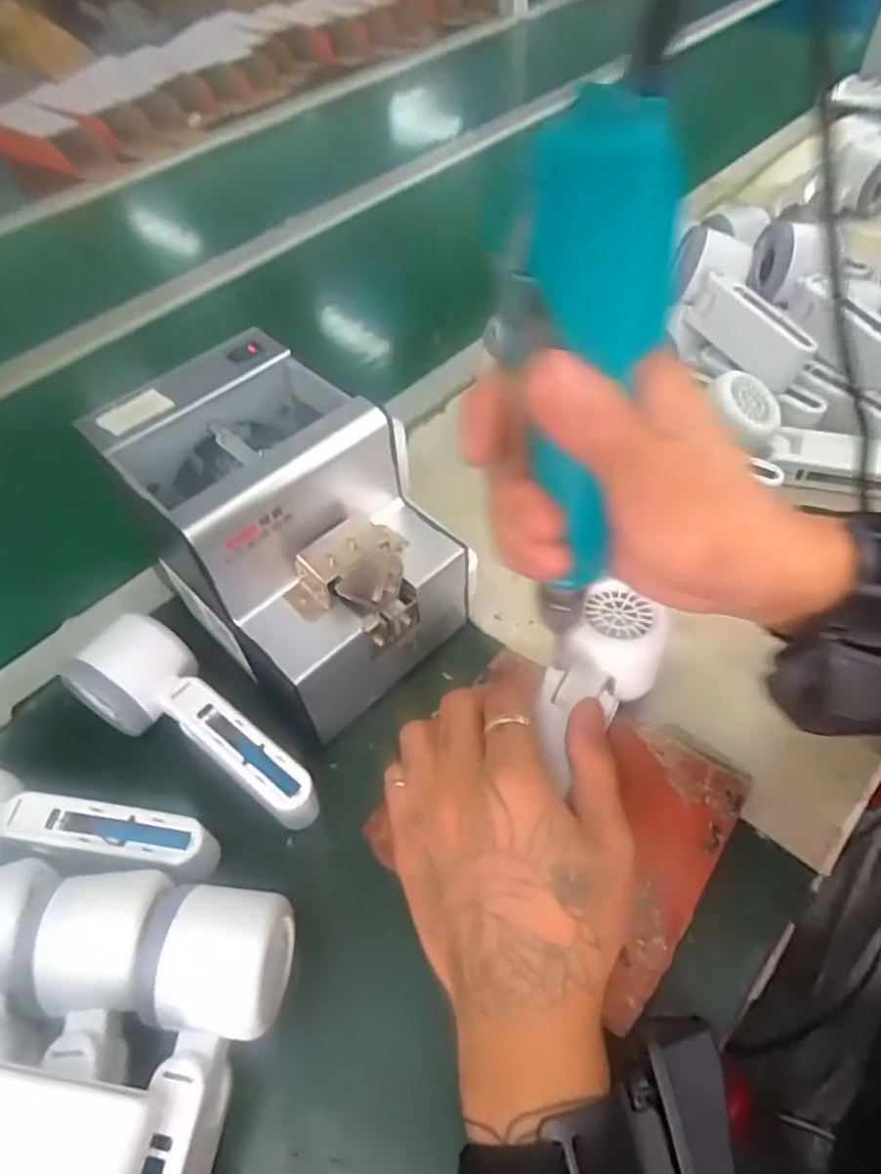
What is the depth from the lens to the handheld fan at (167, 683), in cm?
36.5
